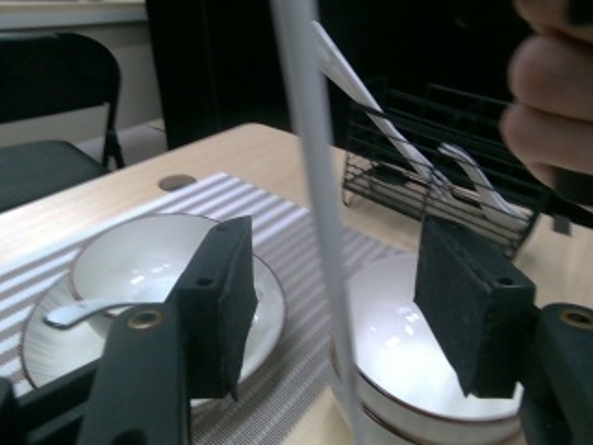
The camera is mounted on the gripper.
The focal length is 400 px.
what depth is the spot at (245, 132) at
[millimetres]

686 mm

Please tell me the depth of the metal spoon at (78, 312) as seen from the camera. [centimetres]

21.1 cm

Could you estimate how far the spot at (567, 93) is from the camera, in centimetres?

10.5 cm

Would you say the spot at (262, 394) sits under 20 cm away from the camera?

No

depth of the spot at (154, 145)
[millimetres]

2037 mm

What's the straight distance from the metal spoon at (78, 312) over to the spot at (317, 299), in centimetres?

20.0 cm

